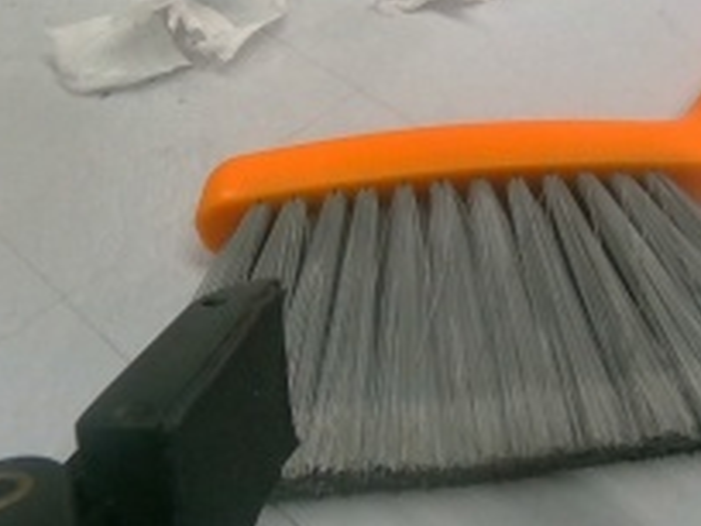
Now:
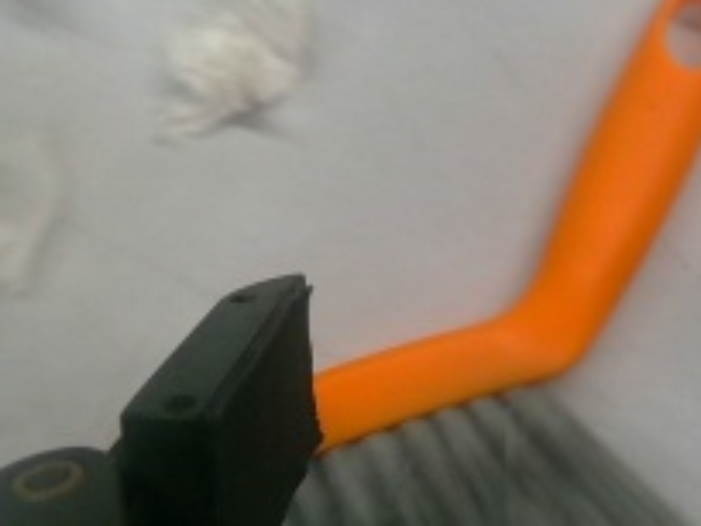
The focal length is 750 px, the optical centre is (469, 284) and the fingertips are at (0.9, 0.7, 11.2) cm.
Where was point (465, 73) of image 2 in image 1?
[632, 17]
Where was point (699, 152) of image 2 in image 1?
out of view
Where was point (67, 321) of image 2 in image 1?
[251, 95]
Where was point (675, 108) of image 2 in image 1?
out of view
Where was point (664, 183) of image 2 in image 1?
out of view
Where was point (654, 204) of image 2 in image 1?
out of view
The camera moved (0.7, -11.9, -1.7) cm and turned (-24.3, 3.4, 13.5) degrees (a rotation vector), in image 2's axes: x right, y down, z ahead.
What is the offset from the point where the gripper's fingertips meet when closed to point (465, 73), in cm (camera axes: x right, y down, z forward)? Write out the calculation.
Match in image 1: (632, 17)
Lens distortion: small
Corrected for the turn = (632, 17) rotated by (24.3, -3.4, -13.5) degrees = (497, -469)
Disparity in y = -469 − 73 = -542 px
Pixels from centre = -469 − 284 = -753 px
Depth = (focal length × move down − pixels from centre × move ahead) ÷ disparity = (750 × (-11.9) − (-753) × (-1.7)) ÷ (-542) = (-8925 − 1280.1) ÷ (-542) = -10205.1 ÷ (-542) = 18.8 cm
Right of the camera = (x − centre x) × depth ÷ focal length = (465 − 469) × 18.8 ÷ 750 = -0.1 cm
Down from the camera = (y − centre y) × depth ÷ focal length = (73 − 284) × 18.8 ÷ 750 = -5.3 cm
Offset = (right, down, depth) − fingertips = (-0.1, -5.3, 18.8) − (0.9, 0.7, 11.2) = (-1.0, -6.0, 7.6) cm
Between the fingers? no
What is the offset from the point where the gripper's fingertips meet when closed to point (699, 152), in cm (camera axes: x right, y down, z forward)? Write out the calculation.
Match in image 1: out of view, so can't triangulate
Depth ≈ 17.6 cm
Right of the camera = (x − centre x) × depth ÷ focal length = (699 − 469) × 17.6 ÷ 750 = 5.4 cm
Down from the camera = (y − centre y) × depth ÷ focal length = (152 − 284) × 17.6 ÷ 750 = -3.1 cm
Offset = (right, down, depth) − fingertips = (5.4, -3.1, 17.6) − (0.9, 0.7, 11.2) = (4.5, -3.8, 6.4) cm
Between the fingers? no
